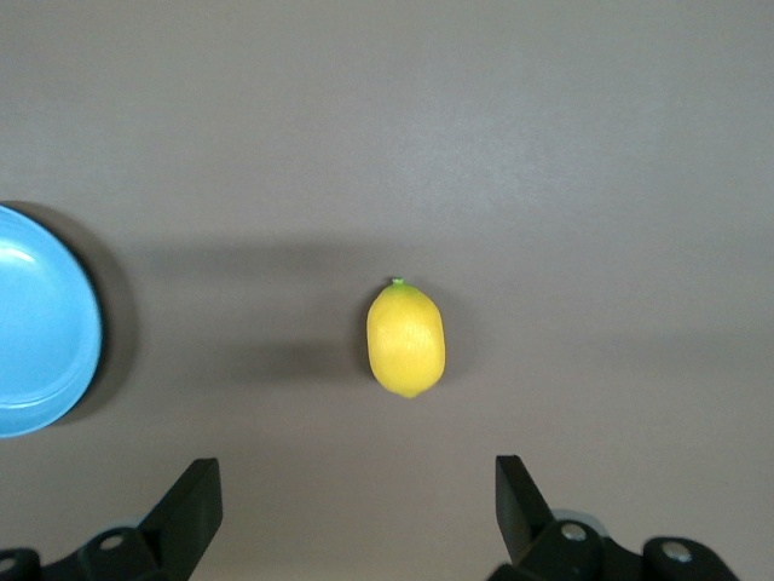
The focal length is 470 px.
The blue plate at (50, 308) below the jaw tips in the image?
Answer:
no
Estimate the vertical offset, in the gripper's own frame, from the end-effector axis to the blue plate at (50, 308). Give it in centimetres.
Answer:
up: 2.0cm
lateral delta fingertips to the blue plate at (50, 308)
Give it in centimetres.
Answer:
left: 27.1cm
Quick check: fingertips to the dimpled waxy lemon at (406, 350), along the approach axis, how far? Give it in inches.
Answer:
~6.8in
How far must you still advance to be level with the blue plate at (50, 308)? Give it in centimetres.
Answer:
~23.1cm
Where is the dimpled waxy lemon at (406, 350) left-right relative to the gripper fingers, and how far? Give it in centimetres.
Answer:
right: 2.5cm
